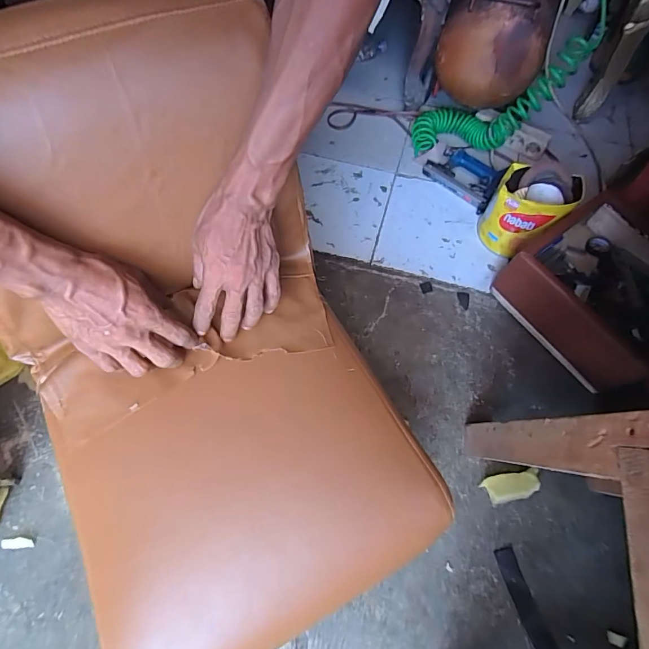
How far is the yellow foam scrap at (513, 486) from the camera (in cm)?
67.2
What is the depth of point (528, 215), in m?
0.80
